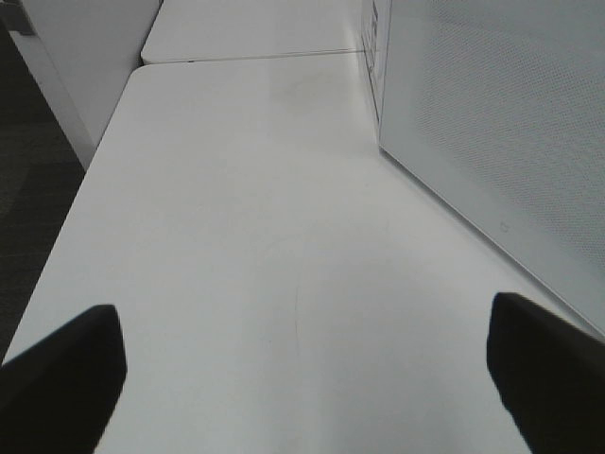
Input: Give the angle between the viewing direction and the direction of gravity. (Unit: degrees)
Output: 41
